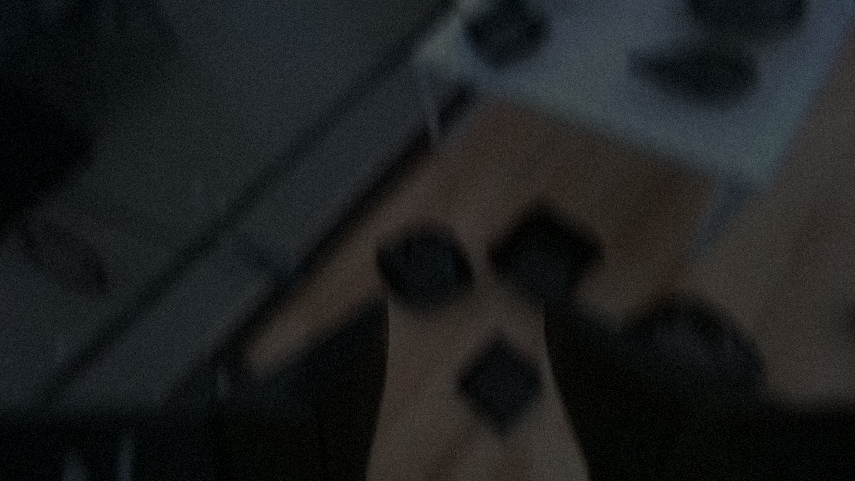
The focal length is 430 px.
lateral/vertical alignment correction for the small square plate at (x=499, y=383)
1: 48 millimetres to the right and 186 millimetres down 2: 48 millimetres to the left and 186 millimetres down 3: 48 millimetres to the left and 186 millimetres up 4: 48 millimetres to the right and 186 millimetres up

1

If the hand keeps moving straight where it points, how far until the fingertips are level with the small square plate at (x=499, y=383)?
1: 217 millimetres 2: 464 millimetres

1

